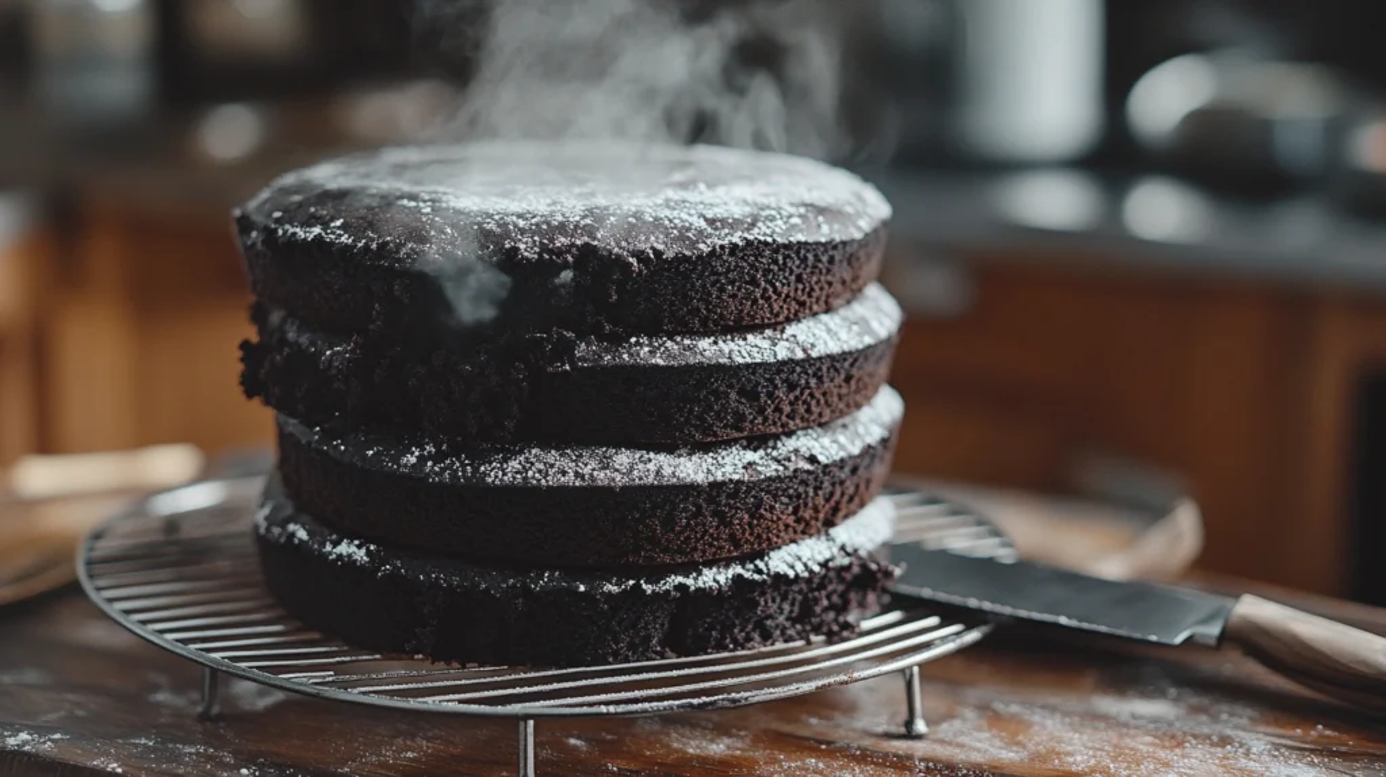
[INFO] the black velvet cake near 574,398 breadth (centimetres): 20.5
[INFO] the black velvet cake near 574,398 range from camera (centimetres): 66.0
